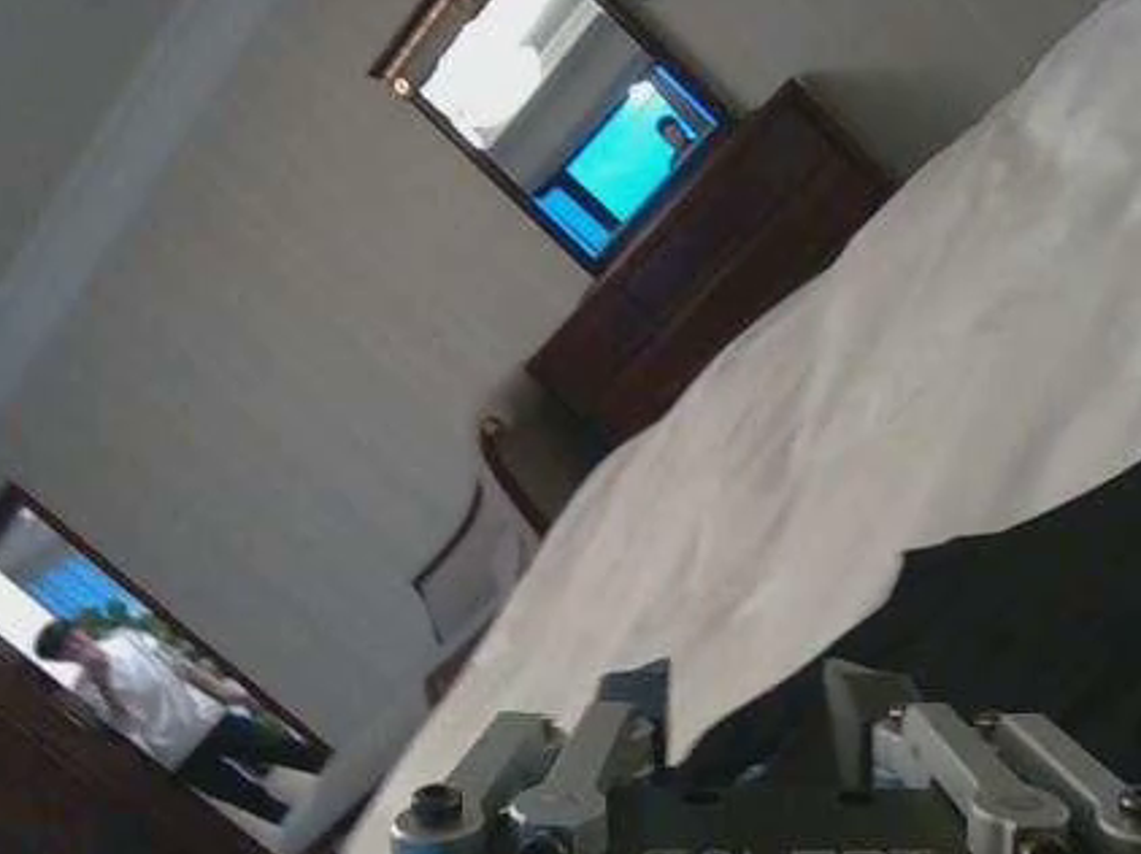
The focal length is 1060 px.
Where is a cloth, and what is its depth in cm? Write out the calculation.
Location: (168, 714)
Edge pixels: (103, 652), (197, 745)
Size in pixels = √((197 - 103)² + (745 - 652)²) = 132 px
True size ≈ 56.8 cm
Distance = focal length × true size / size in pixels = 1060 × 56.8 / 132 = 456.1 cm
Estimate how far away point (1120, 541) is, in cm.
36.8
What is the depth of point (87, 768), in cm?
450.8
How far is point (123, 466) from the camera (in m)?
4.13
